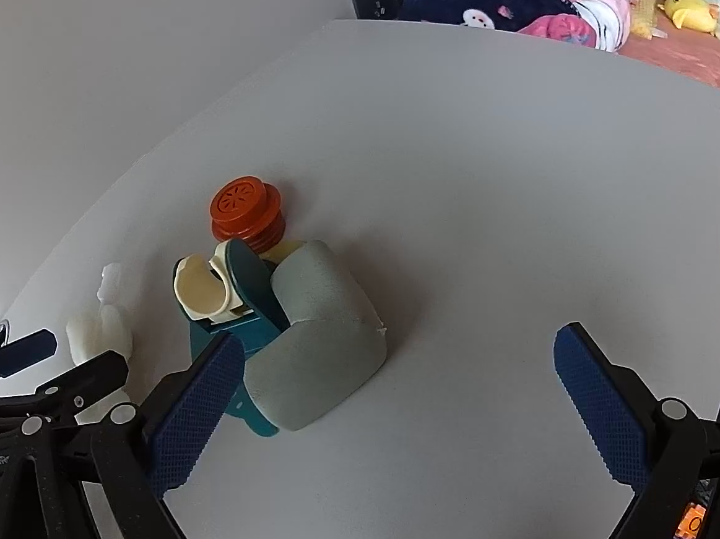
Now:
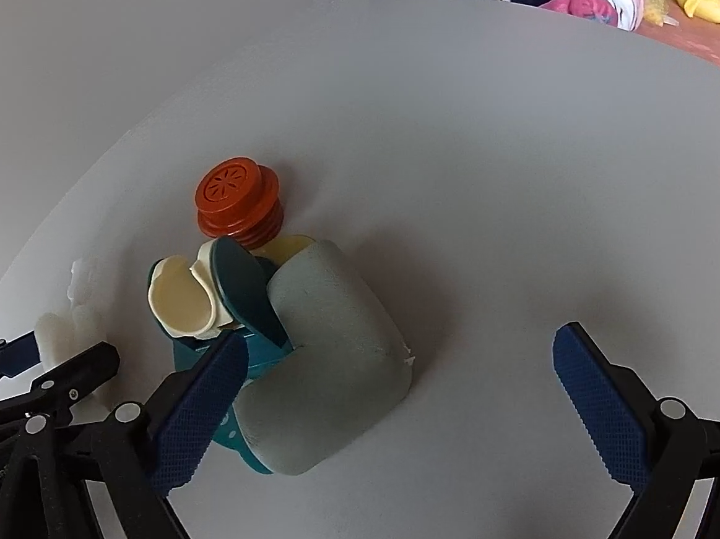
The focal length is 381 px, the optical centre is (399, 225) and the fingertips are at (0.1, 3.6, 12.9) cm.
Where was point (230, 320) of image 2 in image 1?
[241, 303]
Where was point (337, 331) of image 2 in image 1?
[324, 308]
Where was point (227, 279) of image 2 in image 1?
[239, 271]
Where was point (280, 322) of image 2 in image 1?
[280, 306]
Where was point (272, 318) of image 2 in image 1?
[274, 303]
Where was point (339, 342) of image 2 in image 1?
[326, 316]
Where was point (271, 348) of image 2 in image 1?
[272, 329]
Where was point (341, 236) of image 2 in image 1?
[332, 238]
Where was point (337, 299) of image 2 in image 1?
[325, 284]
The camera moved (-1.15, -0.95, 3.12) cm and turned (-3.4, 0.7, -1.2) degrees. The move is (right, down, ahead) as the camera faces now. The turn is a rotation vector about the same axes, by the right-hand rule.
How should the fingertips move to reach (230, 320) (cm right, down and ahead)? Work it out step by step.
In image 1: (241, 303)
Lens distortion: significant, but it mostly cancels in the depth
Corrected for the turn = (241, 303) rotated by (3.4, -0.7, 1.2) degrees = (236, 277)
Shift in y = 277 − 320 = -43 px
Pixels from centre = 277 − 225 = 52 px
Depth = (focal length × move down − pixels from centre × move ahead) ÷ shift = (381 × (-0.95) − 52 × 3.12) ÷ (-43) = (-361.95 − 162.24) ÷ (-43) = -524.19 ÷ (-43) = 12.2 cm
Right of the camera ≈ -6.0 cm
Down from the camera ≈ 3.4 cm
Offset = (right, down, depth) − fingertips = (-6.0, 3.4, 12.2) − (0.1, 3.6, 12.9) = (-6.1, -0.2, -0.7) cm
Between the fingers? no
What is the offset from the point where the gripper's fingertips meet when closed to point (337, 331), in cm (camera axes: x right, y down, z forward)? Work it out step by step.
In image 1: (324, 308)
Lens distortion: small
Corrected for the turn = (324, 308) rotated by (3.4, -0.7, 1.2) degrees = (319, 283)
Shift in y = 283 − 331 = -48 px
Pixels from centre = 283 − 225 = 58 px
Depth = (focal length × move down − pixels from centre × move ahead) ÷ shift = (381 × (-0.95) − 58 × 3.12) ÷ (-48) = (-361.95 − 180.96) ÷ (-48) = -542.91 ÷ (-48) = 11.3 cm
Right of the camera ≈ -1.9 cm
Down from the camera ≈ 3.3 cm
Offset = (right, down, depth) − fingertips = (-1.9, 3.3, 11.3) − (0.1, 3.6, 12.9) = (-2.0, -0.3, -1.6) cm
Between the fingers? maybe
